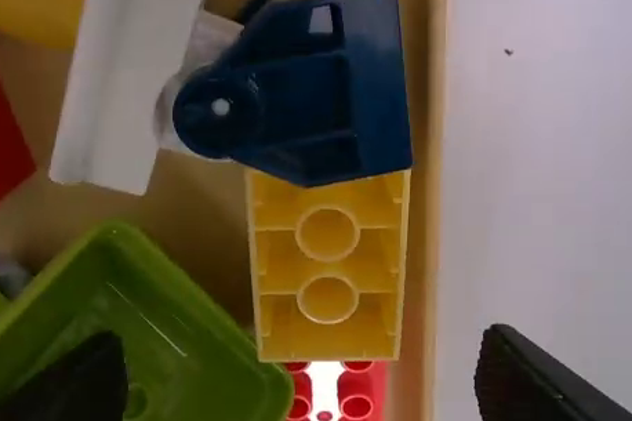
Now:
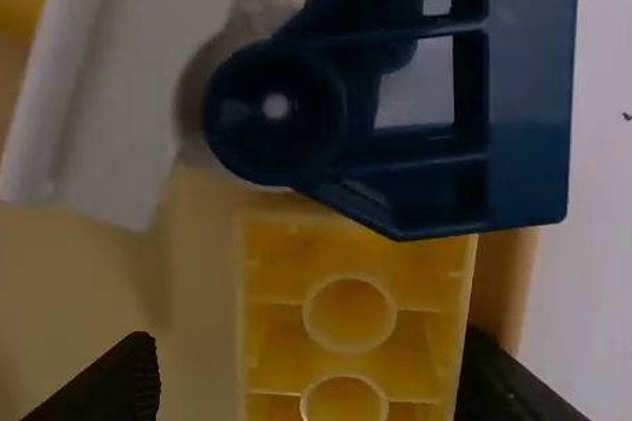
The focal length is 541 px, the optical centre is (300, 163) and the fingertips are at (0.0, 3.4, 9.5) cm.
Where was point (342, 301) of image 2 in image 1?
[322, 225]
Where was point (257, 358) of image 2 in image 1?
[265, 269]
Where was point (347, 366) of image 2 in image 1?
[327, 270]
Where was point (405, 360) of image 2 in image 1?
[367, 263]
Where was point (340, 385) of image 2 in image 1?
[323, 284]
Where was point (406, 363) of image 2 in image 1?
[368, 265]
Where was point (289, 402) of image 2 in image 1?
[289, 298]
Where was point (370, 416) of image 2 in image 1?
[346, 303]
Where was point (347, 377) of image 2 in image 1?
[328, 277]
